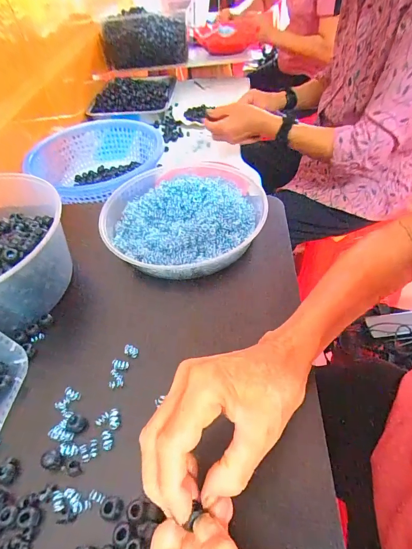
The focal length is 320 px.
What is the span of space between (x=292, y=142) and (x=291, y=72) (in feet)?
2.88

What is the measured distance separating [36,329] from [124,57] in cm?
123.3

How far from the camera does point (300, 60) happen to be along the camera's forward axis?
1.22 meters

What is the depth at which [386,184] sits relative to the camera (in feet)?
2.43

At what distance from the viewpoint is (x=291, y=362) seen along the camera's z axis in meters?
0.22

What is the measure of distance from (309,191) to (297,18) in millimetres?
724

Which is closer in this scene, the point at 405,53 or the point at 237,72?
the point at 405,53

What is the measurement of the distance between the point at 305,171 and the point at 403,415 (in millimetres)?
633

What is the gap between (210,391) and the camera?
19.7 centimetres

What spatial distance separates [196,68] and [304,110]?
0.49 m

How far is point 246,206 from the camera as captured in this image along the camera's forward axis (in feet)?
1.52

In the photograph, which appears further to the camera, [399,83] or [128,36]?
[128,36]

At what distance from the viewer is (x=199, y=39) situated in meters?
1.13

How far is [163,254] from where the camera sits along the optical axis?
414 mm

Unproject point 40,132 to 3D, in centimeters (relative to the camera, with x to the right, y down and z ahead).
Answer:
(-44.9, -38.7, 87.7)

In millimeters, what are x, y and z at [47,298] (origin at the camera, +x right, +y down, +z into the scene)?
(-189, 28, 385)

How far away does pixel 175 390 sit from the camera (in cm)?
21.9

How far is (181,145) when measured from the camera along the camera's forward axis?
0.86 meters

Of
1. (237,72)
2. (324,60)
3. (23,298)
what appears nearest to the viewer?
(23,298)

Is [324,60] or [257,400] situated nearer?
[257,400]

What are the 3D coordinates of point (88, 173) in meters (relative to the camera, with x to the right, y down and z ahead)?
(-0.279, -0.239, 0.766)

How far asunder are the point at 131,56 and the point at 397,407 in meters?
1.38

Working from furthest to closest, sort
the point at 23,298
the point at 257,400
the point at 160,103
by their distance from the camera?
the point at 160,103
the point at 23,298
the point at 257,400
